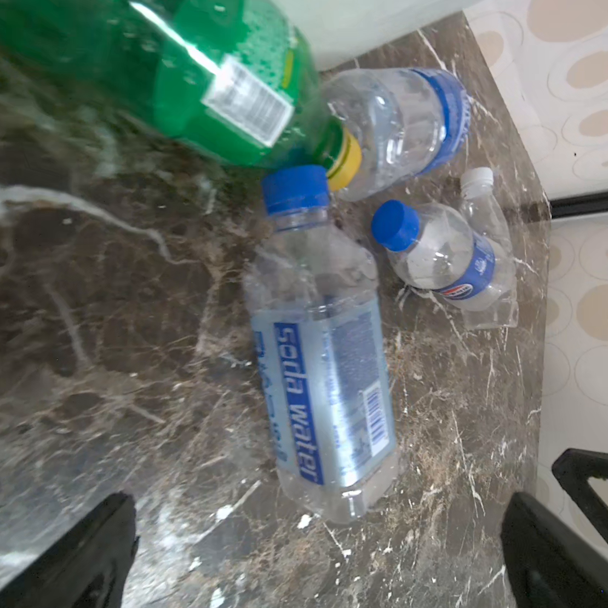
Need the left-right offset of the green bottle located at 191,49 wrt the fingertips. Use meters. Digits only. Use signs: + is right. -0.037
Across and up/down, how far is the blue-labelled bottle located at 312,302 from where the TCP is pointing? Use meters. Digits only. Use signs: + is right and down. (+0.000, -0.015)
In the gripper's own coordinates, how far up or down is the green bottle located at 191,49 from its approach axis? Use meters. Digits only. Count down as positive. -0.103
In gripper-forward terms, how far away is the green bottle located at 191,49 from the tips? Use meters. Digits only. 0.074
Give the along-axis distance from the fingertip plane to the blue-labelled bottle located at 312,302. Use meters. Digits only. 0.084
